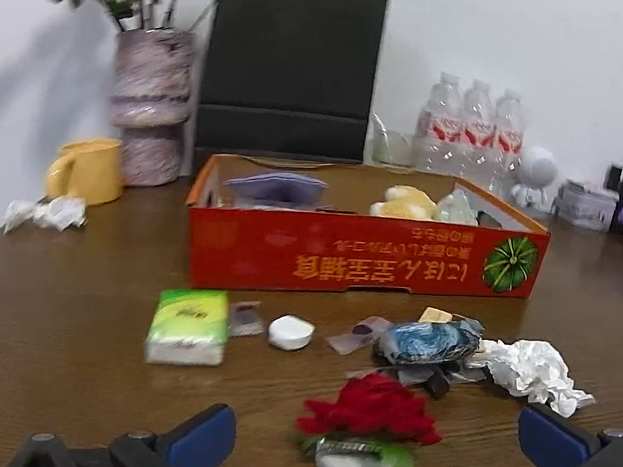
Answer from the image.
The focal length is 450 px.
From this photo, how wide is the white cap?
29 mm.
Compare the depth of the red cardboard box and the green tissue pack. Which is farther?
The red cardboard box.
